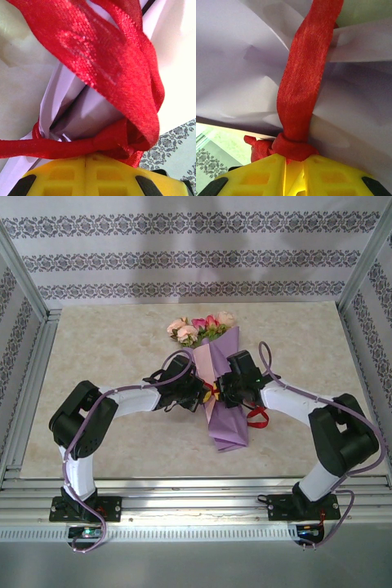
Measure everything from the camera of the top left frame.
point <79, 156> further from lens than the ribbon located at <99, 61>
Yep.
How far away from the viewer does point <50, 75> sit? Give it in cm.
10.0 centimeters.
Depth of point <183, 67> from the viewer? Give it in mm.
86 millimeters.
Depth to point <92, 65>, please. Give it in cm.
5.7 centimeters.
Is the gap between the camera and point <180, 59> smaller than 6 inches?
Yep.
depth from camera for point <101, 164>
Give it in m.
0.074 meters.
